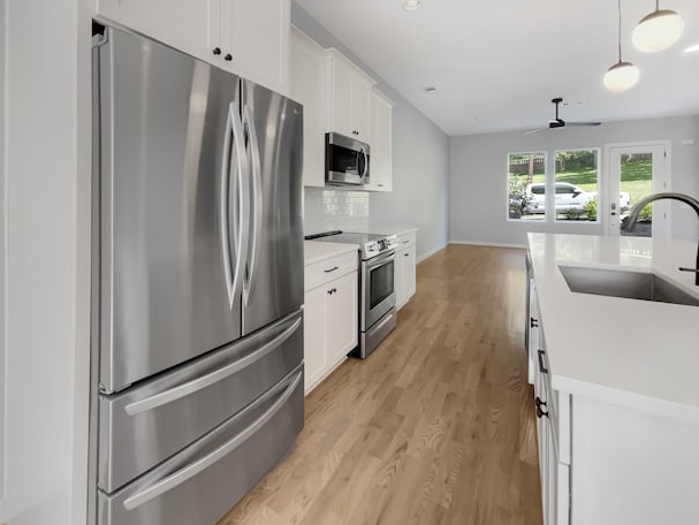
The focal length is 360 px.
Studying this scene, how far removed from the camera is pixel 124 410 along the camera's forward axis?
102 cm

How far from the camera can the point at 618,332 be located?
0.91 m

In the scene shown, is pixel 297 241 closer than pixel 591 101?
Yes

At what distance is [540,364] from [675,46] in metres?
5.11

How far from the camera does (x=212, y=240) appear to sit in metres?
1.24

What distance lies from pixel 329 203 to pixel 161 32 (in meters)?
2.56

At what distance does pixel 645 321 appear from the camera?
980mm

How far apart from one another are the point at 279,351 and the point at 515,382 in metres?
1.75

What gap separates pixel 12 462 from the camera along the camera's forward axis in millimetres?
1292

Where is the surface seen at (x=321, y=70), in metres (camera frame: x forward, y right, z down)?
(2.92, -0.23, -1.54)

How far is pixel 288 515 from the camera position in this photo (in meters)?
1.44

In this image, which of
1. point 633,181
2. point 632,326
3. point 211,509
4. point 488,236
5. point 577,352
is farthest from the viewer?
point 488,236

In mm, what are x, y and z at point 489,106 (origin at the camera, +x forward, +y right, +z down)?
(6738, 2568, -2862)

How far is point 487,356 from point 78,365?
2744 mm

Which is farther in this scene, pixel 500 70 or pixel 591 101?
pixel 591 101

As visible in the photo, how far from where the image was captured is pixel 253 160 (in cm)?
138

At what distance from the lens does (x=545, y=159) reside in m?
8.87

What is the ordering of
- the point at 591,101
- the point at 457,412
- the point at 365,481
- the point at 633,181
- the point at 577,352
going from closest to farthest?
1. the point at 577,352
2. the point at 365,481
3. the point at 457,412
4. the point at 591,101
5. the point at 633,181

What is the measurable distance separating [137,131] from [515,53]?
4.65m

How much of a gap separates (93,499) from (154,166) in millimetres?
980

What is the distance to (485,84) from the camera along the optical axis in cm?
545

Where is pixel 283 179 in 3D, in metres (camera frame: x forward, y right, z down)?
(1.59, -0.29, -0.37)

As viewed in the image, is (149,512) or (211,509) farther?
(211,509)
